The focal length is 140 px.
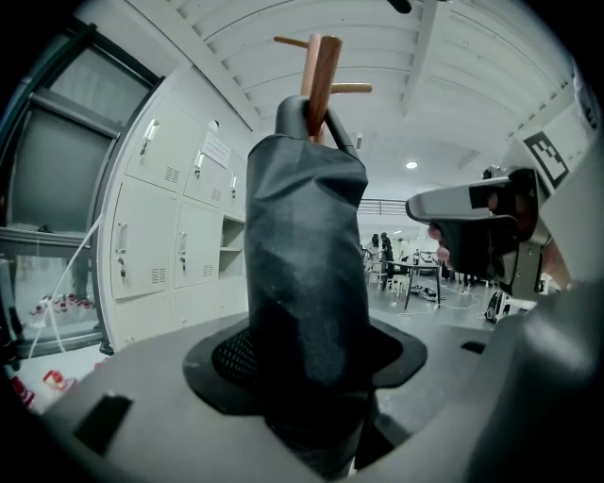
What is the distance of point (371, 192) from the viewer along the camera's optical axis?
5460 mm

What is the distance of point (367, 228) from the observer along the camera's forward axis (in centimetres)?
556.2

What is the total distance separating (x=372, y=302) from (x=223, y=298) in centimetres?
249.4

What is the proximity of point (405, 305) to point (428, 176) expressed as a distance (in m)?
6.131

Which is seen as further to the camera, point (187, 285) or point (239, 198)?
point (239, 198)

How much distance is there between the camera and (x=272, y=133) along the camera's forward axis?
1.593 meters

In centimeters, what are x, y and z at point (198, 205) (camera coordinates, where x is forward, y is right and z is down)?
(64.7, -55.3, -18.9)

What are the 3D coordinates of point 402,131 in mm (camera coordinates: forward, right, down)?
(1233, 1174, -1294)

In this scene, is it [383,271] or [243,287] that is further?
[383,271]

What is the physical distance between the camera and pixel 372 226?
217.86 inches

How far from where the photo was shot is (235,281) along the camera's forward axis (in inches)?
38.22

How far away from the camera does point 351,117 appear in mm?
1328

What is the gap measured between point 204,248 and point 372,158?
657.2 cm

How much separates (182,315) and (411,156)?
23.798 feet

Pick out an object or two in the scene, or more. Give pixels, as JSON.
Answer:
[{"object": "umbrella", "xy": [308, 264]}]

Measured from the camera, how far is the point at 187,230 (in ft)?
1.949

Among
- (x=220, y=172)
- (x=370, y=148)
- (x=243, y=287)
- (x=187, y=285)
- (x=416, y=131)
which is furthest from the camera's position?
(x=370, y=148)

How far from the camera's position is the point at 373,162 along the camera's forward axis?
16.969 feet
